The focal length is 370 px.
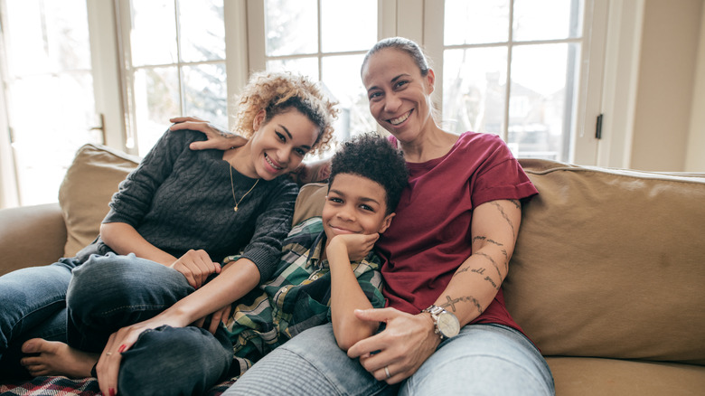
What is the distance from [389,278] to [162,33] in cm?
205

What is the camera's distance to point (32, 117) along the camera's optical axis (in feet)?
8.29

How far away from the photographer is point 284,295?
95cm

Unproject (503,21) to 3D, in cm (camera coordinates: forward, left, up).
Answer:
(166, -68, 80)

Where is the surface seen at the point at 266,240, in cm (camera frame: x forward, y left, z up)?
(106, 25, -12)

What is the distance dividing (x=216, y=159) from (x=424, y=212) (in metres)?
0.71

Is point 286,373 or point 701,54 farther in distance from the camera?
point 701,54

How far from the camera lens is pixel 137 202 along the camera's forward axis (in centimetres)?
115

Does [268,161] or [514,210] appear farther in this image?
[268,161]

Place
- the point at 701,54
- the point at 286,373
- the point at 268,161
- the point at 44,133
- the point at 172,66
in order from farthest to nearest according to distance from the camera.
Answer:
the point at 44,133, the point at 172,66, the point at 701,54, the point at 268,161, the point at 286,373

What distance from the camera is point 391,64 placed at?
1081 millimetres

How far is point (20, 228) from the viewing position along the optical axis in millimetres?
1340

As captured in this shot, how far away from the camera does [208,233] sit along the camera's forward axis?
3.74ft

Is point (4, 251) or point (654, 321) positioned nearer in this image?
point (654, 321)

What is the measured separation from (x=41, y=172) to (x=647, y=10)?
3.61 metres

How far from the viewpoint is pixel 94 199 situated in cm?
145

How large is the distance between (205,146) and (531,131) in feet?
4.61

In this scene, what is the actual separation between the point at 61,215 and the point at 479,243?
162 cm

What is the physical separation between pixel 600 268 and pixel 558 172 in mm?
301

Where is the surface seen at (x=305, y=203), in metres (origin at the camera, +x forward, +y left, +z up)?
(1.23, 0.16, -0.02)

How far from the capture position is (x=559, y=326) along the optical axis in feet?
3.03

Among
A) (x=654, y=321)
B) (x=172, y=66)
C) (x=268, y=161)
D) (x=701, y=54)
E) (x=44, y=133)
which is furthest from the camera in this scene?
(x=44, y=133)

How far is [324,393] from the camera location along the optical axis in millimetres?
662
